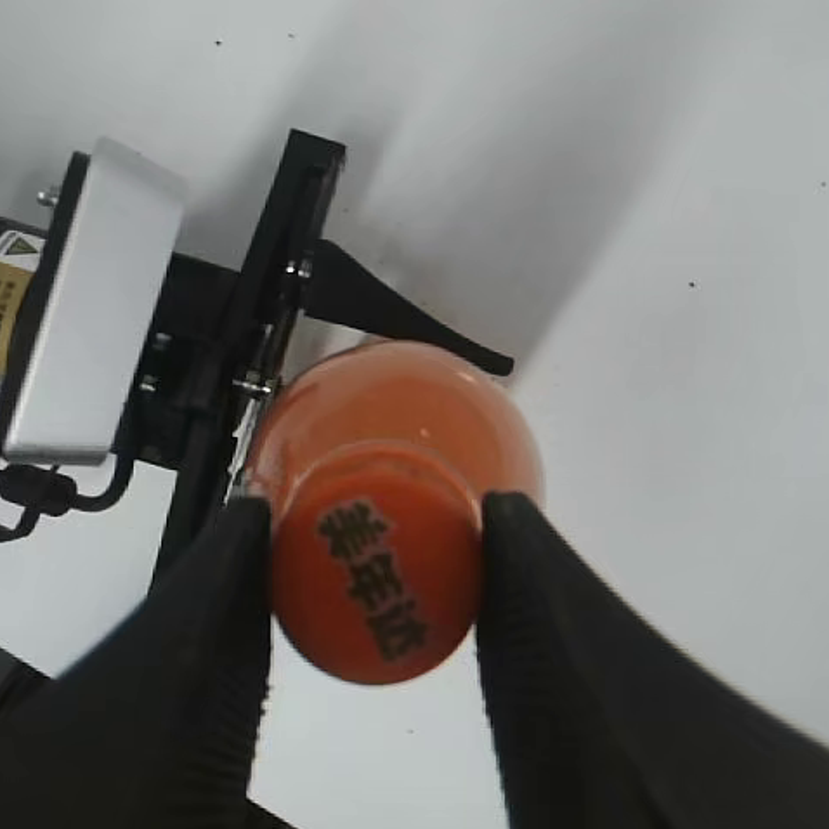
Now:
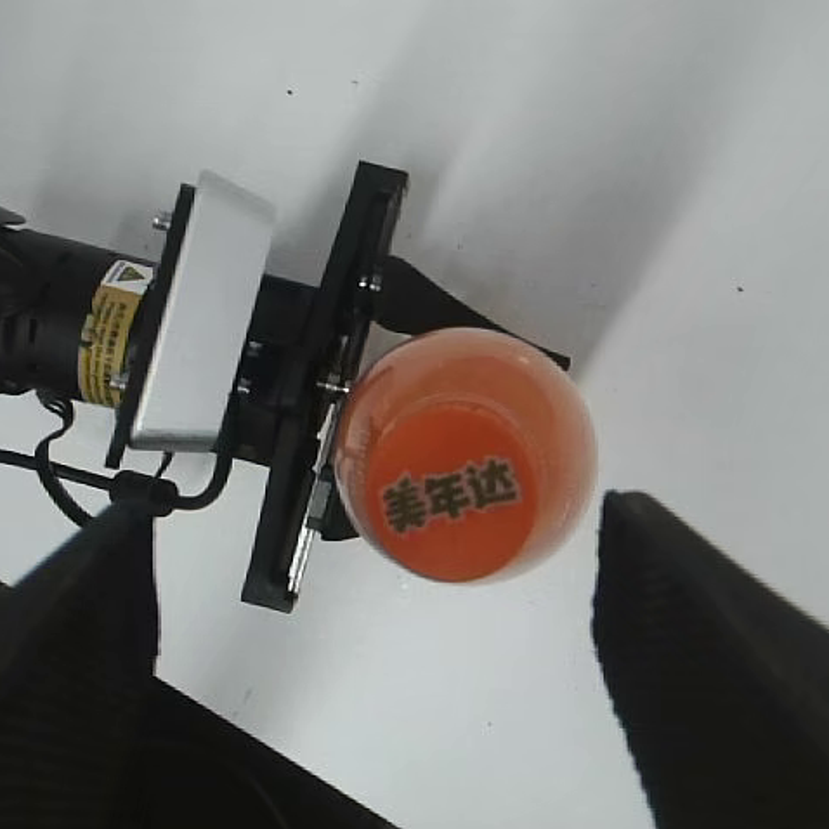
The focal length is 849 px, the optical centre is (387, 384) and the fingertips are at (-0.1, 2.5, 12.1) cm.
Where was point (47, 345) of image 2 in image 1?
out of view
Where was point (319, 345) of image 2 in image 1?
[237, 340]
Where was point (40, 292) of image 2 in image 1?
out of view
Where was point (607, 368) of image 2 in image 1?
[551, 362]
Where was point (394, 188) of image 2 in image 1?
[329, 162]
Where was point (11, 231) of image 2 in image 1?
out of view
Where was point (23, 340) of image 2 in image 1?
out of view
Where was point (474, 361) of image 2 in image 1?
[410, 389]
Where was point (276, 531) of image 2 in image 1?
[184, 539]
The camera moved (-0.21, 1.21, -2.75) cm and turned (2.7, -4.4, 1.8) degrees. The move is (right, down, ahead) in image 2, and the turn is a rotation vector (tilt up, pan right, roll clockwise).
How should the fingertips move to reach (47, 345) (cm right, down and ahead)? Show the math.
Same point in image 1: out of view, so can't triangulate
Estimated depth ≈ 28.4 cm
Right of the camera = (x - centre x) × depth / focal length = (47 - 387) × 28.4 / 849 = -11.4 cm
Down from the camera = (y - centre y) × depth / focal length = (345 - 384) × 28.4 / 849 = -1.3 cm
Offset = (right, down, depth) - fingertips = (-11.4, -1.3, 28.4) - (-0.1, 2.5, 12.1) = (-11.3, -3.8, 16.3) cm
Is that point where the fingertips would close? no
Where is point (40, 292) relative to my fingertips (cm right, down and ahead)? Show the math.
Same point in image 1: out of view, so can't triangulate
Estimated depth ≈ 28.3 cm
Right of the camera = (x - centre x) × depth / focal length = (40 - 387) × 28.3 / 849 = -11.6 cm
Down from the camera = (y - centre y) × depth / focal length = (292 - 384) × 28.3 / 849 = -3.1 cm
Offset = (right, down, depth) - fingertips = (-11.6, -3.1, 28.3) - (-0.1, 2.5, 12.1) = (-11.5, -5.6, 16.2) cm
Is that point where the fingertips would close? no
